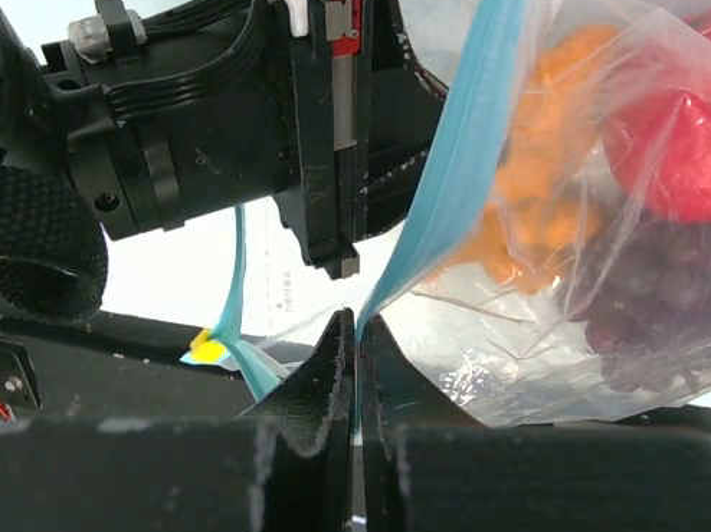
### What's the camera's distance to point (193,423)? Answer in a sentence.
I'd estimate 0.035 meters.

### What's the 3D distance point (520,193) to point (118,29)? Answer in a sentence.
They're about 0.179 meters apart.

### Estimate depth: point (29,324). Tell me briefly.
Around 0.505 meters.

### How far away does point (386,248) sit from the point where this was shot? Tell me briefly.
Maybe 0.342 meters.

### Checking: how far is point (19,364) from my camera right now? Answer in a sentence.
It's 0.508 meters away.

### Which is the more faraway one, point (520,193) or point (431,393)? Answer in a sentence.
The more distant is point (520,193).

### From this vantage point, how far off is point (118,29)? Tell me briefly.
0.150 meters or so.

